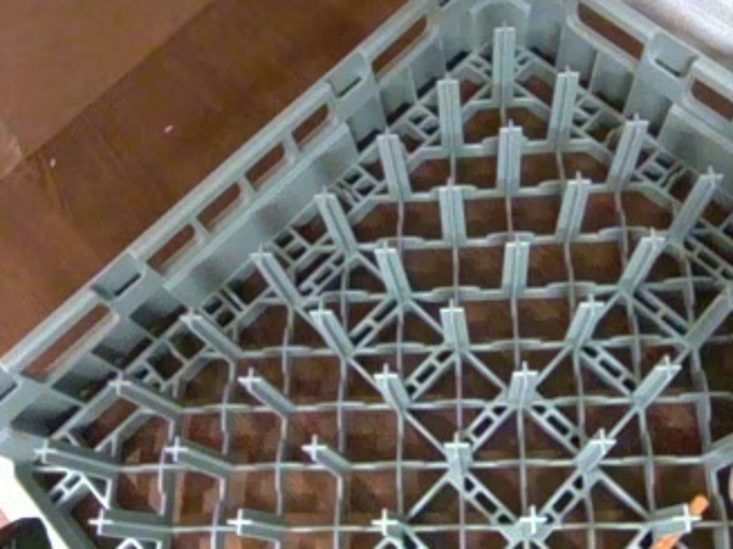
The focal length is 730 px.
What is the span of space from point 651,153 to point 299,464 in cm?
32.4

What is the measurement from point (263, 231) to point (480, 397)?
0.19 meters

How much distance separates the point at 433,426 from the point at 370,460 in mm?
46

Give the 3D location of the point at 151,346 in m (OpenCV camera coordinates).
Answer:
(-0.145, 0.049, 0.504)

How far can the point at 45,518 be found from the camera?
18.16 inches

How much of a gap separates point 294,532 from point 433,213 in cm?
23.3

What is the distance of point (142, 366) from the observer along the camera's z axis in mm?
501

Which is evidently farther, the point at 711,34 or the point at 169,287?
the point at 711,34

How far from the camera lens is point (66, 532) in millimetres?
462

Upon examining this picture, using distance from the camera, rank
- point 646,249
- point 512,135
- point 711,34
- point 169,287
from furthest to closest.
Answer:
1. point 711,34
2. point 169,287
3. point 512,135
4. point 646,249

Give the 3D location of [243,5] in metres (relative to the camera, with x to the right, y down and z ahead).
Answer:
(-0.103, -0.228, 0.631)

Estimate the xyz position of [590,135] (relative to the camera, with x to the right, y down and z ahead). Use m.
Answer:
(0.164, -0.101, 0.524)

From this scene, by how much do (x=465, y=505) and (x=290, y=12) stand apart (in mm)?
422

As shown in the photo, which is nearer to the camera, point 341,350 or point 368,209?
point 341,350

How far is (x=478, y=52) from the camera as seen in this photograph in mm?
551

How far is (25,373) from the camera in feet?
1.45

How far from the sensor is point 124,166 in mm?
587

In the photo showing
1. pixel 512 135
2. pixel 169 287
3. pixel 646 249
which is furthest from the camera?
pixel 169 287

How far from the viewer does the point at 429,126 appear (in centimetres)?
54.2

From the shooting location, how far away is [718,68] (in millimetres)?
429

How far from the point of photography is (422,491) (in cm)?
44.9

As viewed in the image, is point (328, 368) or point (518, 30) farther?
point (518, 30)

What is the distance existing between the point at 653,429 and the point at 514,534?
110mm
